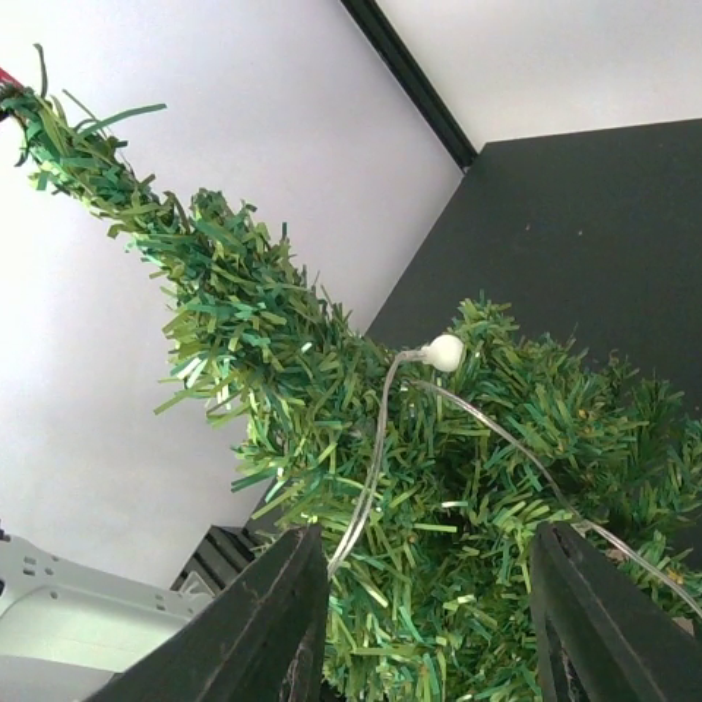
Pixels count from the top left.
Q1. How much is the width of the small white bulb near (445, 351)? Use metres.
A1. ~0.016 m.

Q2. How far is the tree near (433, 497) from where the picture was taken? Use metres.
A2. ~0.209 m.

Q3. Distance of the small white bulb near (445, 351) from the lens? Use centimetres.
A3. ~23.4 cm.

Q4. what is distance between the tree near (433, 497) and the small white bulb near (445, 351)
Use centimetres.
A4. ~5.9 cm.

